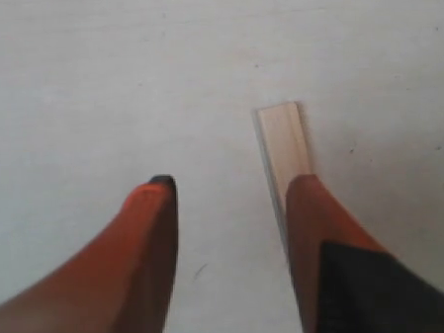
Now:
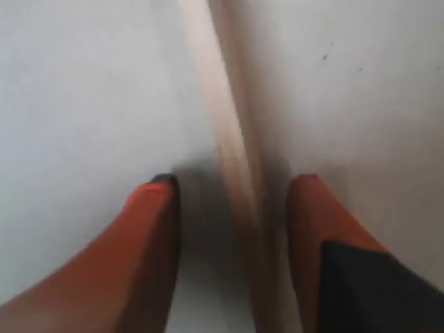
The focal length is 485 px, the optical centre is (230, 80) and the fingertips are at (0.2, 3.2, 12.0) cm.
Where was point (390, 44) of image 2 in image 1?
[386, 147]
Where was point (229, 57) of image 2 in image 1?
[301, 145]
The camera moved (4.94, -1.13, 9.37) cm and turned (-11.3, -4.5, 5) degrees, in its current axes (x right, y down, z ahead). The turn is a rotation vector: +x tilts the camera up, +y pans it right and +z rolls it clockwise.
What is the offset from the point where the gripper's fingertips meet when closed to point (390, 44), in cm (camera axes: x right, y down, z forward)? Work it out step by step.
In image 1: (386, 147)
Lens distortion: small
Without the rotation = (386, 147) rotated by (11.3, 4.5, -5) degrees = (430, 36)
Disparity in x = 430 - 390 = 40 px
Pixels from centre = 430 - 230 = 200 px
Depth = (focal length * move right - pixels from centre * move ahead) / disparity = (485 * 4.94 - 200 * 9.37) / 40 = (2395.9 - 1874) / 40 = 521.9 / 40 = 13.0 cm
Right of the camera = (x - centre x) * depth / focal length = (390 - 230) * 13.0 / 485 = 4.3 cm
Down from the camera = (y - centre y) * depth / focal length = (44 - 80) * 13.0 / 485 = -1.0 cm
Offset = (right, down, depth) - fingertips = (4.3, -1.0, 13.0) - (0.2, 3.2, 12.0) = (4.1, -4.2, 1.0) cm
Is that point where the fingertips would close? no
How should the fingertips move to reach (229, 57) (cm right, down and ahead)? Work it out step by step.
In image 1: (301, 145)
Lens distortion: small
Without the rotation = (301, 145) rotated by (11.3, 4.5, -5) degrees = (341, 41)
Disparity in x = 341 - 229 = 112 px
Pixels from centre = 341 - 230 = 111 px
Depth = (focal length * move right - pixels from centre * move ahead) / disparity = (485 * 4.94 - 111 * 9.37) / 112 = (2395.9 - 1040.07) / 112 = 1355.83 / 112 = 12.1 cm
Right of the camera = (x - centre x) * depth / focal length = (229 - 230) * 12.1 / 485 = 0.0 cm
Down from the camera = (y - centre y) * depth / focal length = (57 - 80) * 12.1 / 485 = -0.6 cm
Offset = (right, down, depth) - fingertips = (0.0, -0.6, 12.1) - (0.2, 3.2, 12.0) = (-0.2, -3.8, 0.1) cm
Is that point where the fingertips would close? no
